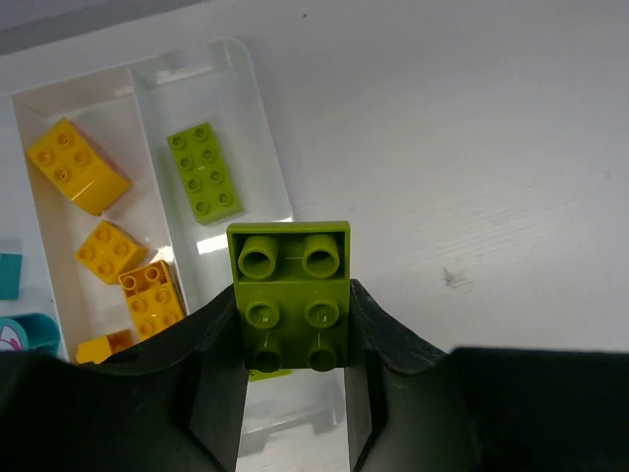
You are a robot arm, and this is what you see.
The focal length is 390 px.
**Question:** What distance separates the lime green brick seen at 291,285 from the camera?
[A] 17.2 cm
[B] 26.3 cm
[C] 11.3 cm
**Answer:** [C] 11.3 cm

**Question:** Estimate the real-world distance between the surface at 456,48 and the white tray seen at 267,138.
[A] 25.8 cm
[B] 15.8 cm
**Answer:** [B] 15.8 cm

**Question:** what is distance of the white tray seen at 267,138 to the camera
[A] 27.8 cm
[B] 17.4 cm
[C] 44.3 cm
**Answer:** [A] 27.8 cm

